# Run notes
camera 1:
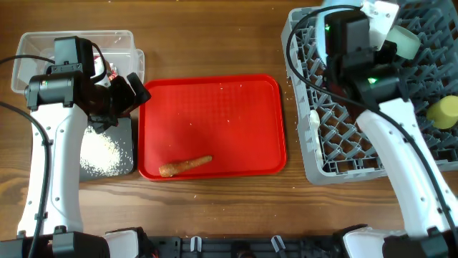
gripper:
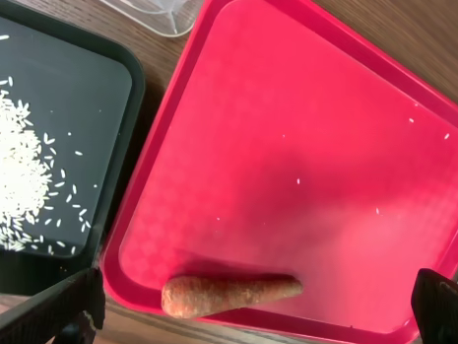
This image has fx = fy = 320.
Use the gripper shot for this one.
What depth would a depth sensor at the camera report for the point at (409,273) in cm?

37.7 centimeters

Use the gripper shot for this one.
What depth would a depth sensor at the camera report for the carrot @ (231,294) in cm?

29.1 centimeters

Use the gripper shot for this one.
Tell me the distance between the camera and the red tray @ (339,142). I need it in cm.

30.5 centimeters

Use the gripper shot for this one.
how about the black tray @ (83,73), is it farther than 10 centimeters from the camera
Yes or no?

Yes

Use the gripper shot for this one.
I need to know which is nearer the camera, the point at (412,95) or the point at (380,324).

The point at (412,95)

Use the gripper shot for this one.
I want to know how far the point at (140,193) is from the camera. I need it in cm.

27.1 centimeters

